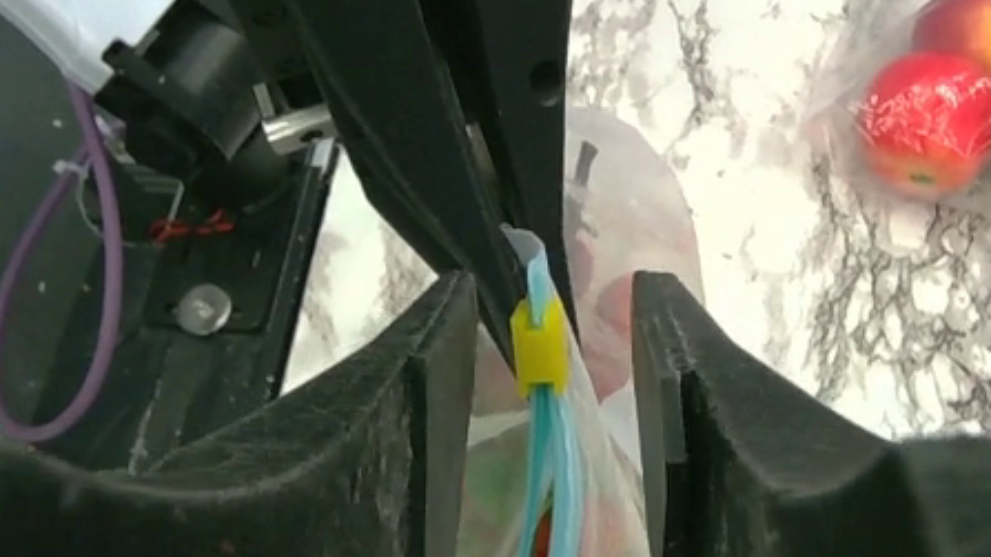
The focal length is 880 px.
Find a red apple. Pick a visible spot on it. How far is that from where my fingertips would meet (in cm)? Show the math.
Where the fingertips would meet: at (553, 286), depth ≈ 14.9 cm
Red apple: at (927, 118), depth ≈ 47.5 cm
Ahead = object depth − fingertip depth = 47.5 − 14.9 = 32.6 cm
Right of the fingertips ≈ 18.9 cm
Down from the fingertips ≈ -5.1 cm
Straight-line distance = √(ahead² + right² + down²) = √(32.6² + 18.9² + (-5.1)²) = 38.0 cm
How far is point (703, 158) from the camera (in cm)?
54.3
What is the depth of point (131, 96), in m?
0.41
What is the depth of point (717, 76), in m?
0.57
